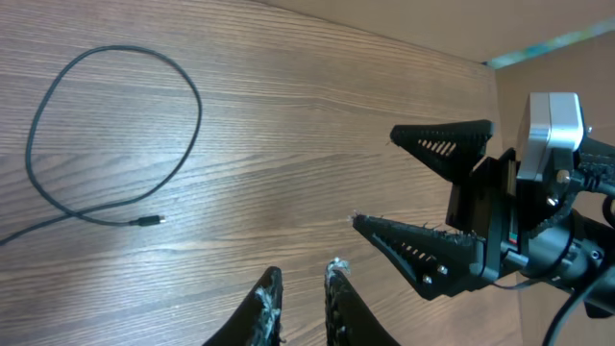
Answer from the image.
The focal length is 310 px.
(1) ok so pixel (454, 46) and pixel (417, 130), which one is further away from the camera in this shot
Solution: Pixel (454, 46).
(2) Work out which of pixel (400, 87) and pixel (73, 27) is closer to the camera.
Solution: Pixel (73, 27).
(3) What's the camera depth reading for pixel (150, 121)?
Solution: 16.4 inches.
